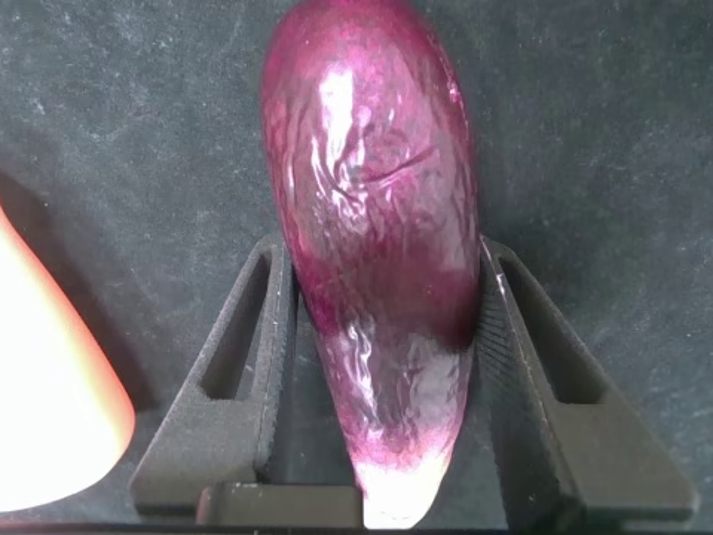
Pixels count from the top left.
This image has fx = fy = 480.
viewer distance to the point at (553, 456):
69 mm.
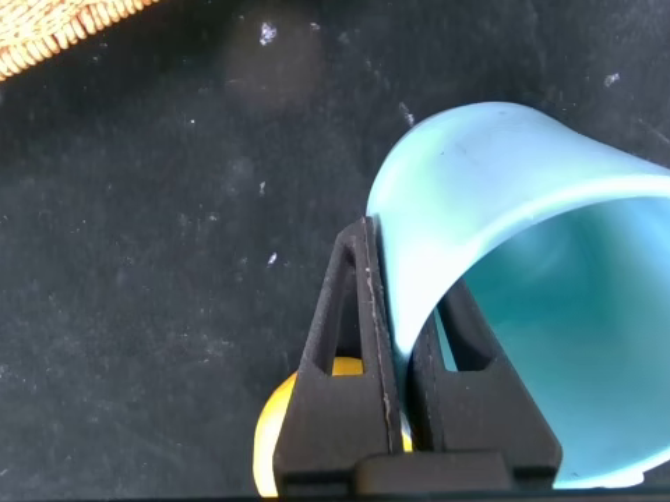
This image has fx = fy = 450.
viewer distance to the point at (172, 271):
175 mm.
